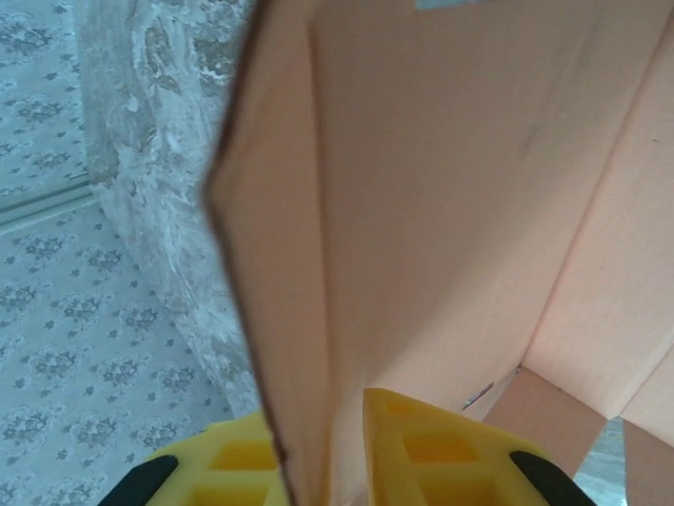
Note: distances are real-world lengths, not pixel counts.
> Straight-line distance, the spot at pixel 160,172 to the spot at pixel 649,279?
0.390 meters
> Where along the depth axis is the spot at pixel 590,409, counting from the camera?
0.160 meters
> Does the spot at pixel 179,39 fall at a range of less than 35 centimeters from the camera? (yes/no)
Yes
